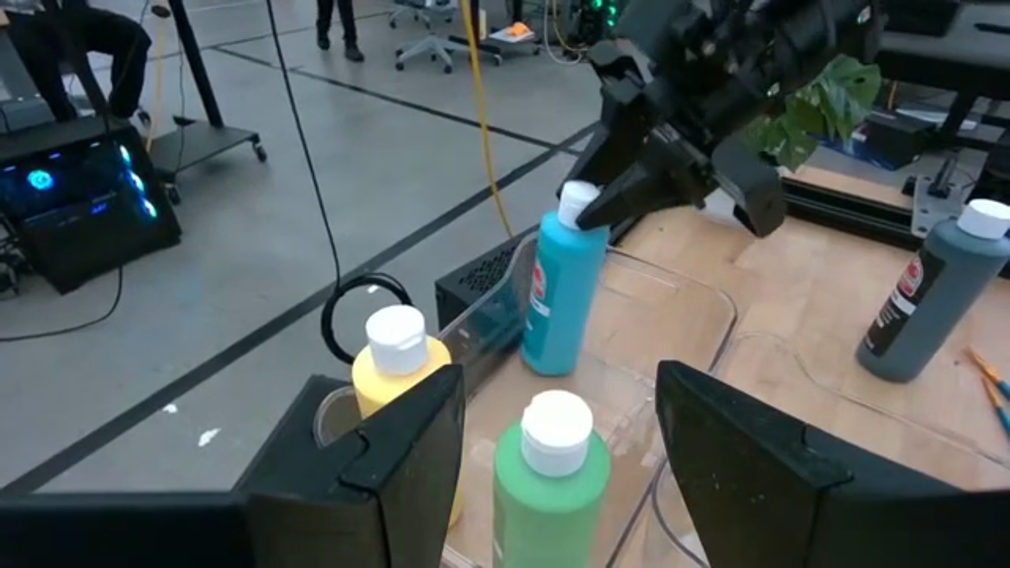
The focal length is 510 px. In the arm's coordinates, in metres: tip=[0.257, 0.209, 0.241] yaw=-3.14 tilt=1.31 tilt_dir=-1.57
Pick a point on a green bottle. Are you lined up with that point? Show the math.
Green bottle: pixel (553, 456)
Spot straight below the gripper: below the picture
Offset right in the picture ≈ 0.007 m
Offset up in the picture ≈ 0.042 m
Picture right, in the arm's axes = (cos(yaw), sin(yaw)) = (cos(-3.14), sin(-3.14)) = (-1.000, -0.002)
Picture up, in the arm's axes = (-sin(yaw), cos(yaw)) = (0.002, -1.000)
Move = offset right × picture right + offset up × picture up = 0.007 × (-1.000, -0.002) + 0.042 × (0.002, -1.000) = (-0.007, -0.042) m
Target = tip + move = (0.257, 0.209) + (-0.007, -0.042) = (0.250, 0.167) m
Distance to move = √((-0.007)² + (-0.042)²) = 0.043 m
Lined up (within 0.02 m)? 0.043 ≥ 0.02, so no
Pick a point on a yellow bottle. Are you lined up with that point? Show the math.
Yellow bottle: pixel (404, 354)
Spot straight below the gripper: below the picture
Offset right in the picture ≈ -0.058 m
Offset up in the picture ≈ 0.095 m
Picture right, in the arm's axes = (cos(yaw), sin(yaw)) = (cos(-3.14), sin(-3.14)) = (-1.000, -0.002)
Picture up, in the arm's axes = (-sin(yaw), cos(yaw)) = (0.002, -1.000)
Move = offset right × picture right + offset up × picture up = -0.058 × (-1.000, -0.002) + 0.095 × (0.002, -1.000) = (0.058, -0.095) m
Target = tip + move = (0.257, 0.209) + (0.058, -0.095) = (0.315, 0.114) m
Distance to move = √(0.058² + (-0.095)²) = 0.111 m
Lined up (within 0.02 m)? 0.111 ≥ 0.02, so no
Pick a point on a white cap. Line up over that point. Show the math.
White cap: pixel (559, 415)
Spot straight below the gripper: below the picture
Offset right in the picture ≈ 0.009 m
Offset up in the picture ≈ 0.054 m
Picture right, in the arm's axes = (cos(yaw), sin(yaw)) = (cos(-3.14), sin(-3.14)) = (-1.000, -0.002)
Picture up, in the arm's axes = (-sin(yaw), cos(yaw)) = (0.002, -1.000)
Move = offset right × picture right + offset up × picture up = 0.009 × (-1.000, -0.002) + 0.054 × (0.002, -1.000) = (-0.009, -0.054) m
Target = tip + move = (0.257, 0.209) + (-0.009, -0.054) = (0.248, 0.155) m
Distance to move = √((-0.009)² + (-0.054)²) = 0.055 m
Lined up before moving (within 0.02 m)? 0.055 ≥ 0.02, so no
